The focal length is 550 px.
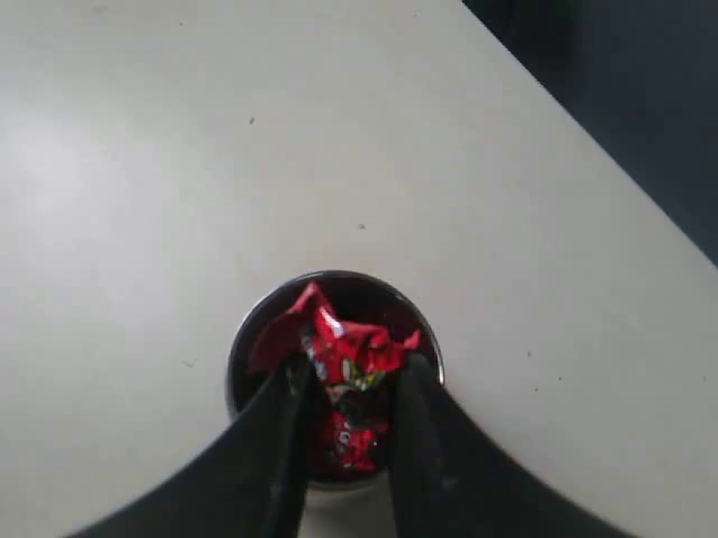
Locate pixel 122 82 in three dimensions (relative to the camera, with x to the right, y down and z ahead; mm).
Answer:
(-128, -89, 304)

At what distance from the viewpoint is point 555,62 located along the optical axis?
710 millimetres

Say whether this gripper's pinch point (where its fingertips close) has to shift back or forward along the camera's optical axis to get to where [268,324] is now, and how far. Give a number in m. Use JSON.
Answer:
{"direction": "forward", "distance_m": 0.057}

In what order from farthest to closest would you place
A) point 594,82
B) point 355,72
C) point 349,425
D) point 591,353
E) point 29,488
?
point 594,82 > point 355,72 > point 591,353 > point 29,488 > point 349,425

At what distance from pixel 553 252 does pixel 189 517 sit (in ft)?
0.79

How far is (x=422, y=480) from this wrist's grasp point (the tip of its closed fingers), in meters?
0.04

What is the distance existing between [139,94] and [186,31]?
5.0cm

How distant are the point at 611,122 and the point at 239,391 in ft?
2.10

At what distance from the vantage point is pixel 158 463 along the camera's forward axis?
22.4 centimetres

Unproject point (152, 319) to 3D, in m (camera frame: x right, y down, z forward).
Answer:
(-0.092, 0.033, 0.249)

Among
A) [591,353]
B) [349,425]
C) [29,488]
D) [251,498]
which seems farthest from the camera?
[591,353]

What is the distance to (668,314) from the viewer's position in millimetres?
261

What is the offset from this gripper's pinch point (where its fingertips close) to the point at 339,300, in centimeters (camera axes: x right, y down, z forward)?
(-0.6, -1.3, 6.9)

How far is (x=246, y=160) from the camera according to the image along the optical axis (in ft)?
0.94

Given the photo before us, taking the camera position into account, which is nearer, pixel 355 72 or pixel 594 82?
pixel 355 72

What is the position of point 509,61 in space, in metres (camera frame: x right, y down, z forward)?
(0.088, -0.107, 0.322)

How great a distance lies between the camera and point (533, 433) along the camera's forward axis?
236mm

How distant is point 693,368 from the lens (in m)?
0.25

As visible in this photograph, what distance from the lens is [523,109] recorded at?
1.010ft

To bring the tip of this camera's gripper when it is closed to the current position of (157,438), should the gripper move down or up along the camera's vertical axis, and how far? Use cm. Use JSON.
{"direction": "down", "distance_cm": 4.7}

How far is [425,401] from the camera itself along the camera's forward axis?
9.3cm

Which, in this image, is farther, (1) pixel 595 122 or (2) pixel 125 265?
(1) pixel 595 122

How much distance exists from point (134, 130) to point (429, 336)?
0.20 metres

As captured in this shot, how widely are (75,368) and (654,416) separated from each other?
249 mm

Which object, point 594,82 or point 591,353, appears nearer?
point 591,353

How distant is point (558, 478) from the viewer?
9.00 inches

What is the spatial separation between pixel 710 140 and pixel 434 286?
460 mm
